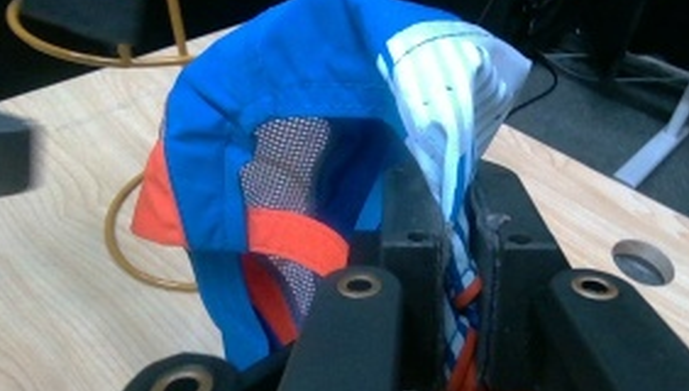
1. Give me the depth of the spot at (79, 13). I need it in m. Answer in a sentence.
From the lens, the spot at (79, 13) is about 0.203 m away.
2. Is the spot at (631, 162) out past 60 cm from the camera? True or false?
True.
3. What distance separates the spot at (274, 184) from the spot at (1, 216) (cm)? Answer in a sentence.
Going straight from the spot at (274, 184) to the spot at (1, 216) covers 38.3 cm.
